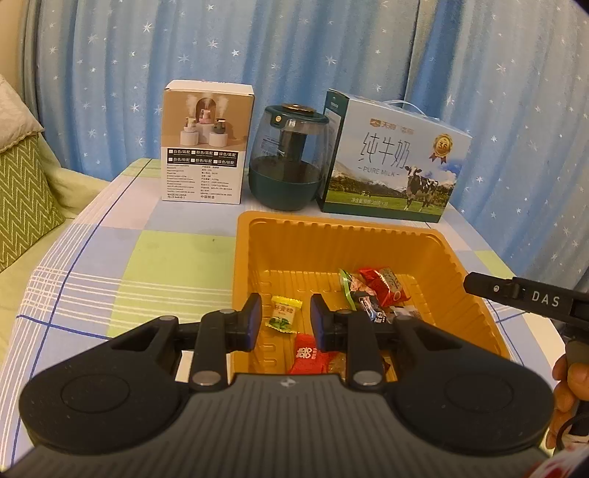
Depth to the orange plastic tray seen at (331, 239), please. around 31.9cm
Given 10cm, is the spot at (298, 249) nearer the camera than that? no
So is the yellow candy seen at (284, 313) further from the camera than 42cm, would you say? no
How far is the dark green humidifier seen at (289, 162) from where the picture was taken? around 42.8cm
